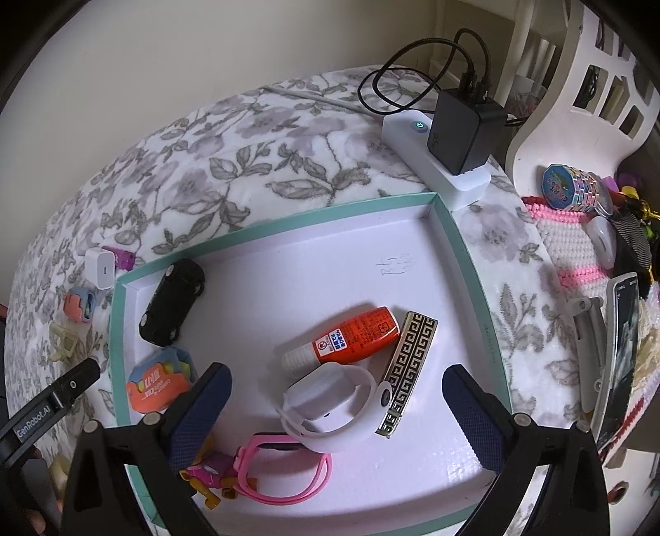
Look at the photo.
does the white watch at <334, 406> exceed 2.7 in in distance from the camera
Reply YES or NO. YES
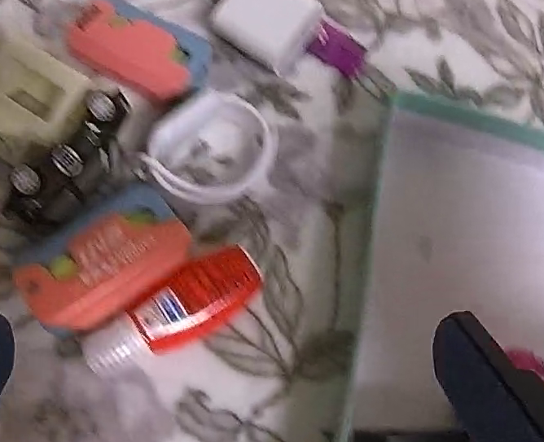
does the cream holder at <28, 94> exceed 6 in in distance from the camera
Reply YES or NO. YES
